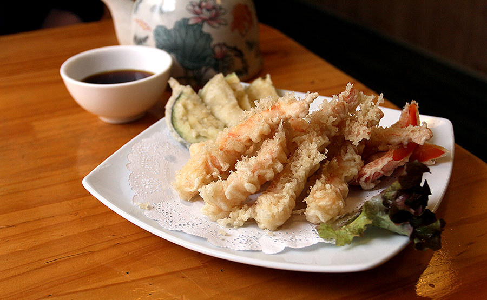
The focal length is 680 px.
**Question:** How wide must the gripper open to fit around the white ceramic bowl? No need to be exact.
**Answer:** It measures about 104 millimeters.

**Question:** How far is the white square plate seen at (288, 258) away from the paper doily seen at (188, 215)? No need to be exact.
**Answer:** 94 millimeters or so.

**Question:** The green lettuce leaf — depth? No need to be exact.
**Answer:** The green lettuce leaf sits about 450 millimeters away.

